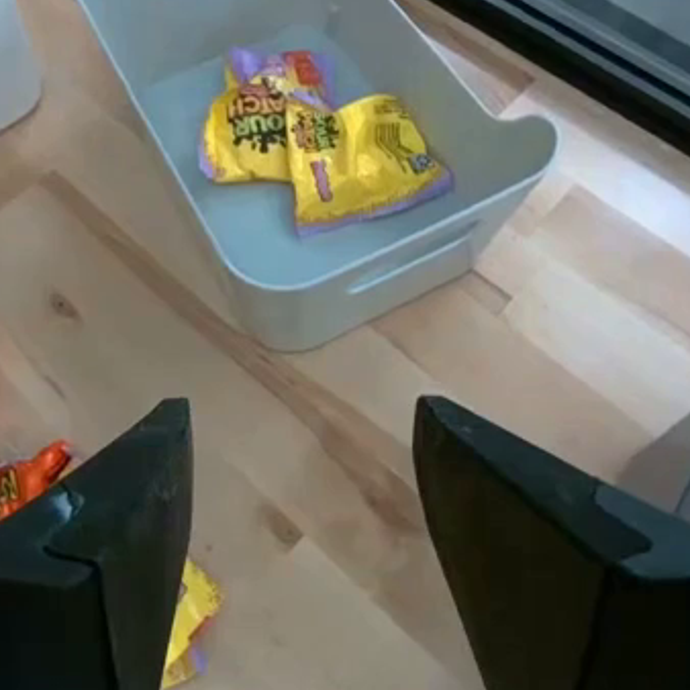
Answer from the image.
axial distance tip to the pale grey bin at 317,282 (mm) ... 122
